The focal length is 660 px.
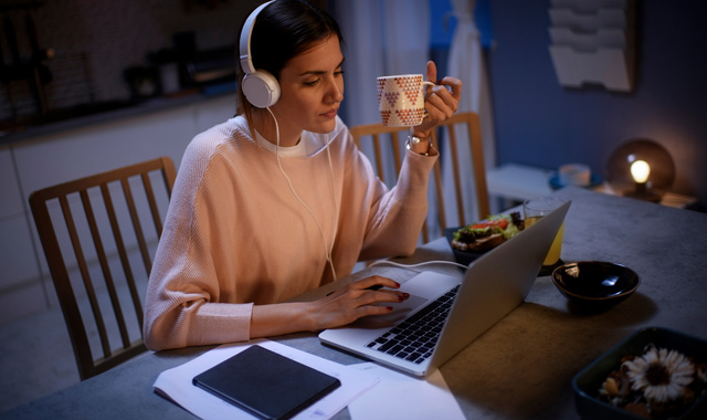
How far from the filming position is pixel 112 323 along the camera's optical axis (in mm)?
2824

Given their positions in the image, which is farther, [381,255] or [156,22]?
[156,22]

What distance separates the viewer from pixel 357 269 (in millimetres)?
3029

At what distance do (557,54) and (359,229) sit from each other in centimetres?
167

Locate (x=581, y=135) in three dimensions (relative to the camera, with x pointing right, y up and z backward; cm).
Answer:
(99, 32, -288)

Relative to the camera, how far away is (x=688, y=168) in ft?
8.40

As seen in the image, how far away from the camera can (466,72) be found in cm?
313

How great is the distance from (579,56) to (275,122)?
1796 millimetres

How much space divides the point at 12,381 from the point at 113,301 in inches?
52.0

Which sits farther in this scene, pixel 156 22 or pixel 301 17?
pixel 156 22

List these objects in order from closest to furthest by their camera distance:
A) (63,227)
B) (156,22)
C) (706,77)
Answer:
(706,77)
(63,227)
(156,22)

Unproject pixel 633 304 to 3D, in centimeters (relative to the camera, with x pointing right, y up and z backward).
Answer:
(48, -16, -114)

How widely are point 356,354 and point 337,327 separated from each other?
87mm

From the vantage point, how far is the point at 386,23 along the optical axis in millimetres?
3295

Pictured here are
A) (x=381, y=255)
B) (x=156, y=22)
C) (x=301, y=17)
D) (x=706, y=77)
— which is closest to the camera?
(x=301, y=17)

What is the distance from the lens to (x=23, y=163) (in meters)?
2.81

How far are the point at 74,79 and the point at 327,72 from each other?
2444 millimetres

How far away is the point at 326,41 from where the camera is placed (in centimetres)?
127

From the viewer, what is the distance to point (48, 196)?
4.59 ft

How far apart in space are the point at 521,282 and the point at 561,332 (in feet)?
0.33

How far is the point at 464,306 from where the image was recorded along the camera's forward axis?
36.1 inches

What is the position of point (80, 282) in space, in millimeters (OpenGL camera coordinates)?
(-1299, -344, -3156)

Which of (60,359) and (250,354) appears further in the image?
(60,359)
